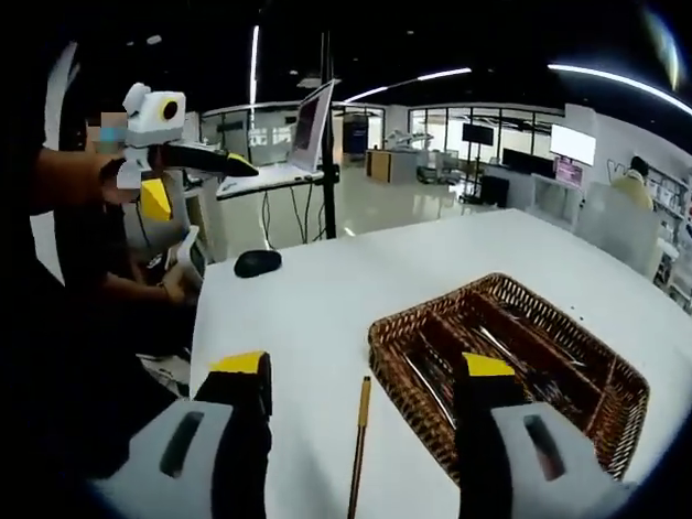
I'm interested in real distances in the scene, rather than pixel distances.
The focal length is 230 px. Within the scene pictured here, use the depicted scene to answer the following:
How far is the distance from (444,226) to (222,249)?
2.172 meters

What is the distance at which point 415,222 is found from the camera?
3058 mm

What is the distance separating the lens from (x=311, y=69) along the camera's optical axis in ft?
12.091

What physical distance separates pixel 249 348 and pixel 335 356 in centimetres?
11.4

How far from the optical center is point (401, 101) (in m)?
5.378

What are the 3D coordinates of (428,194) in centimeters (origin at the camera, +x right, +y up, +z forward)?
(163.8, 130.4, 433.3)

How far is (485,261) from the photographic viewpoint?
17.59 inches

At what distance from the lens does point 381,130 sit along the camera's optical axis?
229.22 inches

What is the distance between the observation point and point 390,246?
52.5cm

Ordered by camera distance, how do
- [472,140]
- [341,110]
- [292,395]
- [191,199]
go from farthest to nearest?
[341,110] > [472,140] > [191,199] > [292,395]

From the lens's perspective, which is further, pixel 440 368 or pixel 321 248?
pixel 321 248

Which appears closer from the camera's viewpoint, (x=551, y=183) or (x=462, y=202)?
(x=551, y=183)

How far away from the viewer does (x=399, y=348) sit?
267mm

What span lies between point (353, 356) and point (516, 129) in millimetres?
6007

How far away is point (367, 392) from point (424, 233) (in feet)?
1.514

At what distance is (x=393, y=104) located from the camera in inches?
216.93

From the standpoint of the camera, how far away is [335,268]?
1.488 feet

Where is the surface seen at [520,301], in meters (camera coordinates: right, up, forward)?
(0.272, -0.069, 0.286)

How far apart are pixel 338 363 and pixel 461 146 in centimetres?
619.9

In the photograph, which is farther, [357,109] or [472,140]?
[357,109]

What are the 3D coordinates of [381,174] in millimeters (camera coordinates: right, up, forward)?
(804, 1937, 5018)

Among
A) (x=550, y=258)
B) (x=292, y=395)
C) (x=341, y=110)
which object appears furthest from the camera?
(x=341, y=110)

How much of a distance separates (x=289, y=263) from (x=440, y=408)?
14.99 inches
